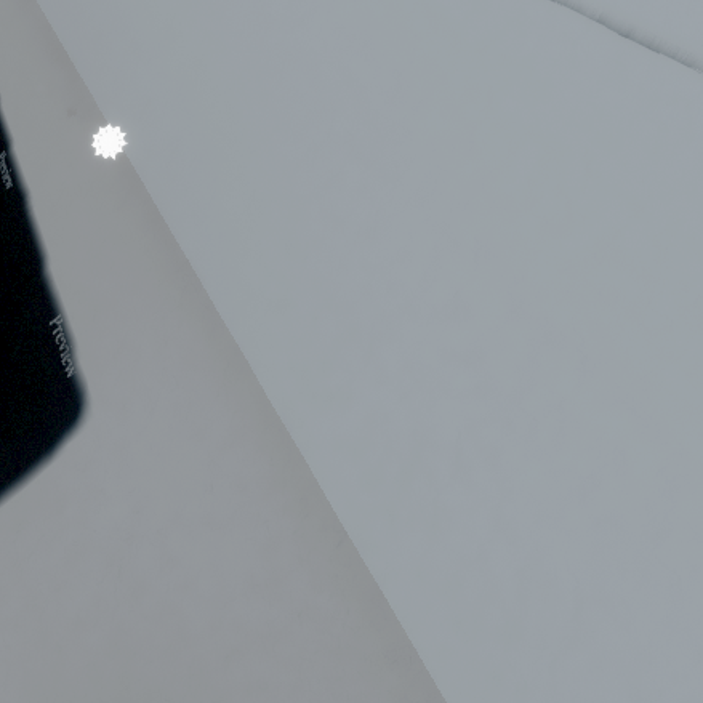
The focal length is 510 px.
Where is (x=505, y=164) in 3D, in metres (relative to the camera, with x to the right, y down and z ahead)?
(0.74, -0.93, 2.53)

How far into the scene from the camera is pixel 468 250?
8.20 ft

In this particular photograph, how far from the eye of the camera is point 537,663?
2.03 m

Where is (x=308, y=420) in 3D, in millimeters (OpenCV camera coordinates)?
(-227, 323, 2550)

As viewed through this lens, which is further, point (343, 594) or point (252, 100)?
point (252, 100)

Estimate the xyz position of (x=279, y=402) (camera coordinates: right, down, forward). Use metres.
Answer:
(-0.38, 0.25, 2.61)

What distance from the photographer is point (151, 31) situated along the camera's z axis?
154 inches

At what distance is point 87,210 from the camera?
427 cm

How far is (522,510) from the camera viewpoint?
7.07 ft

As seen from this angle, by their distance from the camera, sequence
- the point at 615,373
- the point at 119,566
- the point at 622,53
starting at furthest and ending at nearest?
the point at 119,566 → the point at 622,53 → the point at 615,373

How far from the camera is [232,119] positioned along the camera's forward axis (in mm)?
3292

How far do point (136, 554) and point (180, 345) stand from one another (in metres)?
1.34

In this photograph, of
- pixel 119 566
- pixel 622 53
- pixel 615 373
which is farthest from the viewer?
pixel 119 566

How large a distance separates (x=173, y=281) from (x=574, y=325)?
2.73 metres

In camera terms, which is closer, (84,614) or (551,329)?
(551,329)

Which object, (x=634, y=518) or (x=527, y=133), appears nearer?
(x=634, y=518)

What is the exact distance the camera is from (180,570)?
10.2 feet

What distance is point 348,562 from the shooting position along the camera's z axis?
9.15ft

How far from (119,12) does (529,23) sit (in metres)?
3.69

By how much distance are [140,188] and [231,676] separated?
354cm

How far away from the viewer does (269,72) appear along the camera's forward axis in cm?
328

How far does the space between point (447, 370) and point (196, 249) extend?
173cm

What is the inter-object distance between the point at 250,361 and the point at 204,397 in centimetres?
78
